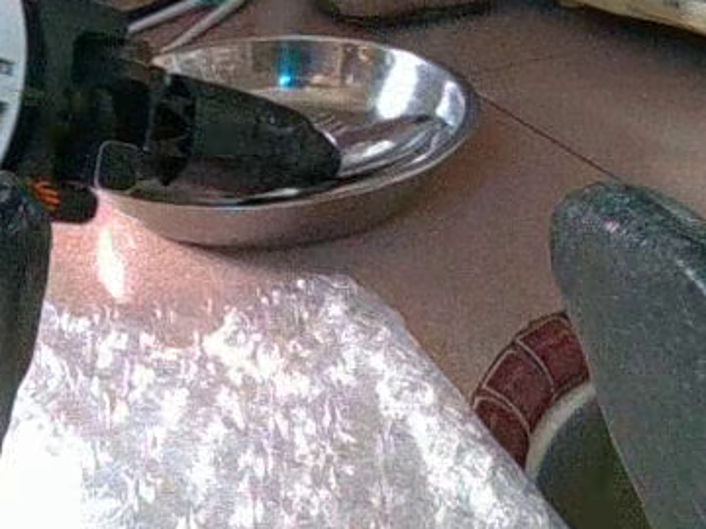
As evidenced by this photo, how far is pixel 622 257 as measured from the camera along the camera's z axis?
0.290 feet

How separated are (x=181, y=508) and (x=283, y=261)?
0.121m

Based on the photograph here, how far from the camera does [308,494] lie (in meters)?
0.150

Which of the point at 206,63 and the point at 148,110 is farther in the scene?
the point at 206,63

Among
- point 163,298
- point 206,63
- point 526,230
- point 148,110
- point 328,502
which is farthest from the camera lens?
point 206,63

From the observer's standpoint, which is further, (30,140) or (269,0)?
(269,0)

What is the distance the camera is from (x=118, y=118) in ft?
0.675

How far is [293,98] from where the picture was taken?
327 millimetres

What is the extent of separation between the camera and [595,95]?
370 millimetres

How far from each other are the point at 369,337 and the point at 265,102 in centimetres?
10.4

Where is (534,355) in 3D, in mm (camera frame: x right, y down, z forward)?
(50, 25, 230)

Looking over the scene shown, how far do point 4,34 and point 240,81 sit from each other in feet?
0.551

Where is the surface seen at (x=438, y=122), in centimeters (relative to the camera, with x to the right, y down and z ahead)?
(3.1, -5.4, 29.5)

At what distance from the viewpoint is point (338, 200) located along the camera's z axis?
253 mm

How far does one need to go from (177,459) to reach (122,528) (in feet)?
0.055

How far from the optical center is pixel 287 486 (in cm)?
15.1

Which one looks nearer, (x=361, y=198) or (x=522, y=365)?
(x=522, y=365)

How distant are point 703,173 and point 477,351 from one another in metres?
0.142

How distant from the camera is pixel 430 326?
0.774ft

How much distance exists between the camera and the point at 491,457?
0.160 metres

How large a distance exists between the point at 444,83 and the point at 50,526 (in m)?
0.218

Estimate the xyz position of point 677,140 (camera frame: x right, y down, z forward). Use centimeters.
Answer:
(13.3, -5.2, 33.3)

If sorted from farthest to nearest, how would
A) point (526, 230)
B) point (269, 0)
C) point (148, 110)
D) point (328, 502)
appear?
point (269, 0) → point (526, 230) → point (148, 110) → point (328, 502)
